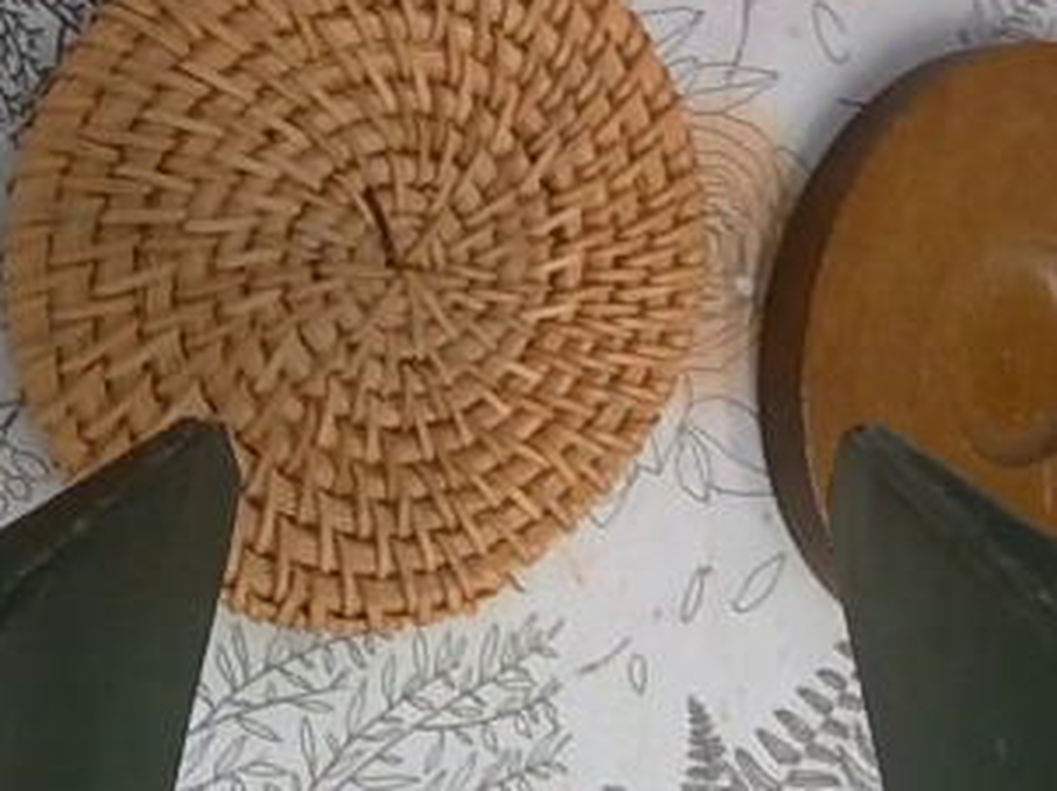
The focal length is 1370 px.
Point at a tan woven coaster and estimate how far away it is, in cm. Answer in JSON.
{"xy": [355, 194], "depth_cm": 17.6}
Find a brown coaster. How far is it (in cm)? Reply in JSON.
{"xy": [999, 278], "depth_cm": 23.6}
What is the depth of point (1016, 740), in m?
0.09
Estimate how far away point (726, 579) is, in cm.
21.9
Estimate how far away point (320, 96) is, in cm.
17.2
